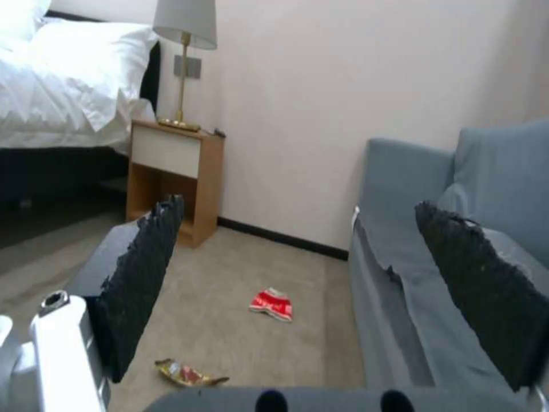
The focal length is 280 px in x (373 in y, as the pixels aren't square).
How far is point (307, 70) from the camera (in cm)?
163.9
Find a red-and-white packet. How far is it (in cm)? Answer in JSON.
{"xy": [272, 304], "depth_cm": 112.9}
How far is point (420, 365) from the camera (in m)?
0.458
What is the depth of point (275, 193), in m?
1.751
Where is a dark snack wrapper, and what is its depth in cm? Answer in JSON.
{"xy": [189, 373], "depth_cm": 75.0}
